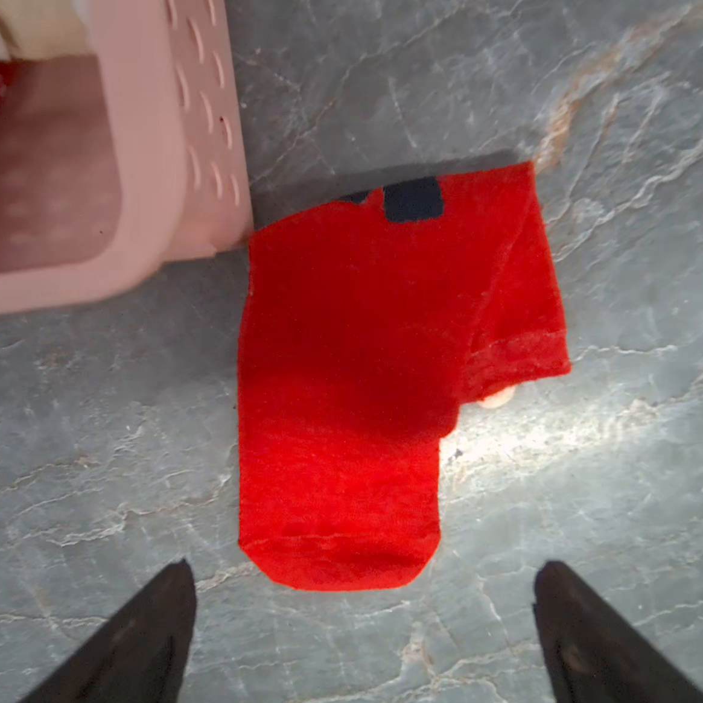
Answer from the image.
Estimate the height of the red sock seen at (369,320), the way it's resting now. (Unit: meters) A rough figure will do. 0.02m
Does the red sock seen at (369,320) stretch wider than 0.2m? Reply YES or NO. NO
